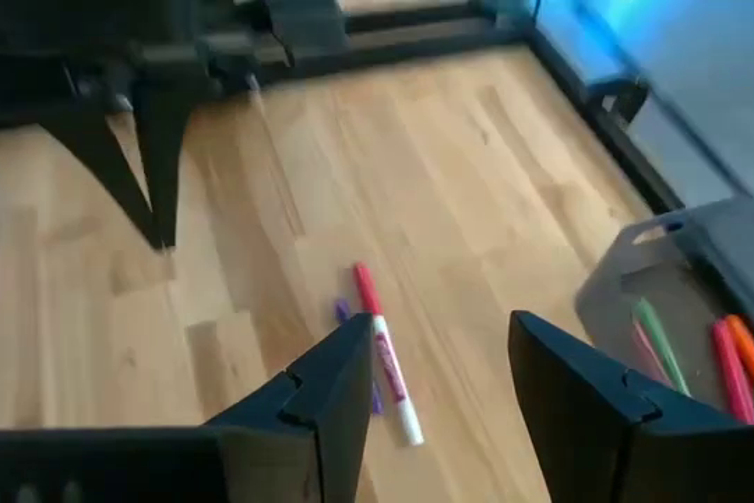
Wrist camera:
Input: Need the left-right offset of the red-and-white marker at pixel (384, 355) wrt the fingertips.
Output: Left by 2.5 cm
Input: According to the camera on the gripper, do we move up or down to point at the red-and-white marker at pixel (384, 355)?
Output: Down
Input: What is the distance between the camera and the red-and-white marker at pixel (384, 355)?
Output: About 31.0 cm
